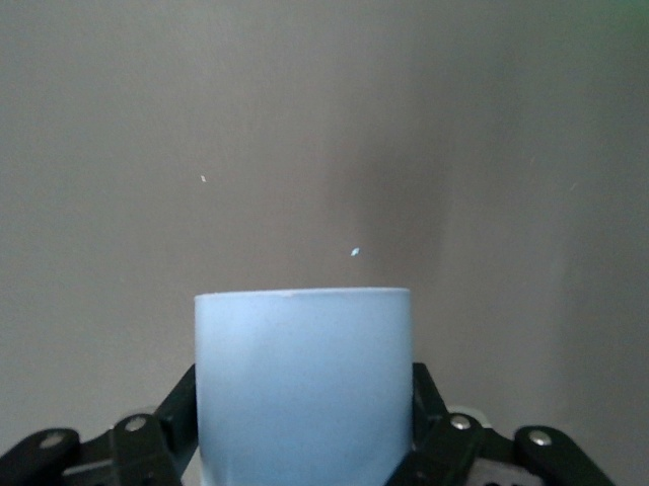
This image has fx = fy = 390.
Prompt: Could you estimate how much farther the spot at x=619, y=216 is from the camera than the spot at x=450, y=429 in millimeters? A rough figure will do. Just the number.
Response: 266

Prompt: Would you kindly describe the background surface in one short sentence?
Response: It is a plain, smooth grey surface with a few tiny bright specks.

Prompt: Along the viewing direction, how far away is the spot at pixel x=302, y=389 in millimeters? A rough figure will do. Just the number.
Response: 105

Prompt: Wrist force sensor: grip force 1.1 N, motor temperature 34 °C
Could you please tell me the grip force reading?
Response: 1.1 N

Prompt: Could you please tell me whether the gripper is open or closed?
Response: Partly open

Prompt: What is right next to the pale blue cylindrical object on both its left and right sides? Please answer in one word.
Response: Gripper

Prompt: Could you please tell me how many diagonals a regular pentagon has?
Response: A regular pentagon has five diagonals.

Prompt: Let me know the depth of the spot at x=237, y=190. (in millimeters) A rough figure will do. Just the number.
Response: 346

